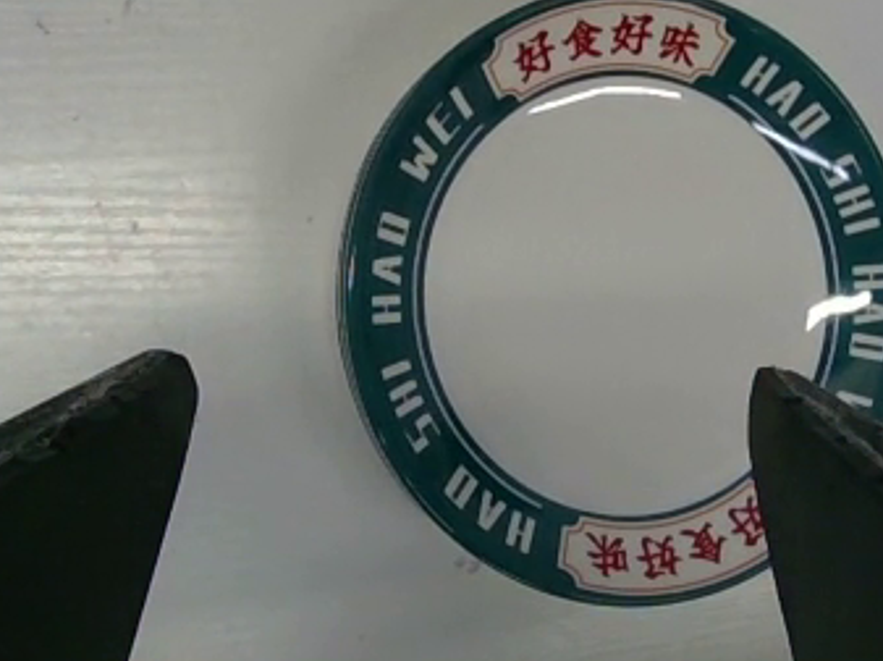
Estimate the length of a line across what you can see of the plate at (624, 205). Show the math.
Physical size ~ 19.8 cm
Edges: (428, 516), (811, 61)
Size in the image = sqrt((811 - 428)**2 + (516 - 61)**2) = 595 px
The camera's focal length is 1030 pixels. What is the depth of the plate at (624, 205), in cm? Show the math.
Distance from the camera = focal length * physical size / size in the image = 1030 * 19.8 / 595 = 34.3 cm
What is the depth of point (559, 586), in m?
0.319
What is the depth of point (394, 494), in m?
0.335
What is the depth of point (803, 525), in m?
0.121
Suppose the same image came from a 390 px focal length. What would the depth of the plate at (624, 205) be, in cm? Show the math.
Distance from the camera = focal length * physical size / size in the image = 390 * 19.8 / 595 = 13.0 cm
